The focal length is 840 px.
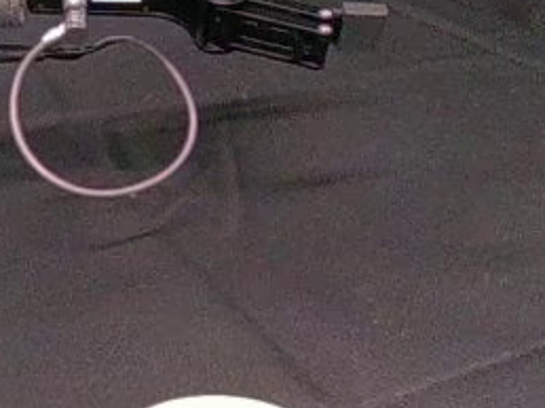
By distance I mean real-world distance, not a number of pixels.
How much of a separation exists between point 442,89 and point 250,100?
122 mm

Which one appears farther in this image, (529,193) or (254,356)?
(529,193)

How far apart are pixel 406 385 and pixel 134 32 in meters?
0.411

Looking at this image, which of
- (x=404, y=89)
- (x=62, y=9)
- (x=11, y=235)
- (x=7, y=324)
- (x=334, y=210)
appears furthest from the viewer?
(x=404, y=89)

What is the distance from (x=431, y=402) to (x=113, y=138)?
259mm

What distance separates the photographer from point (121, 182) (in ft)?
1.436

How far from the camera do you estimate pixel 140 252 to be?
0.380 m

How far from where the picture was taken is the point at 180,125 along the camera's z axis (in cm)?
50.0

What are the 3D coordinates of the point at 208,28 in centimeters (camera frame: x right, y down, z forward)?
(-2.7, -7.1, 35.3)

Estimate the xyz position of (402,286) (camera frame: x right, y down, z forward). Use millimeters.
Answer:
(55, 36, 365)

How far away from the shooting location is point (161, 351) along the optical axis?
0.319 m

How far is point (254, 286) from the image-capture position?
360mm

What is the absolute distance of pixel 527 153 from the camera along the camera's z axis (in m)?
0.484

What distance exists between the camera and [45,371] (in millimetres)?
305

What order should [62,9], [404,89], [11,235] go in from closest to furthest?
[62,9] < [11,235] < [404,89]

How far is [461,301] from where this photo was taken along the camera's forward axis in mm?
357

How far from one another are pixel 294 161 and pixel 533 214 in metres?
0.125

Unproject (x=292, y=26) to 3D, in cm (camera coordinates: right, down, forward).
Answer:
(0.7, -6.9, 34.7)

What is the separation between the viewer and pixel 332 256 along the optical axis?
1.257 ft

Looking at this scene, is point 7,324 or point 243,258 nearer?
point 7,324

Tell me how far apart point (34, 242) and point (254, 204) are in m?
0.111

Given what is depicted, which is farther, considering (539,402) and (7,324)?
(7,324)

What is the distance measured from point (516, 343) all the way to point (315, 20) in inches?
5.90
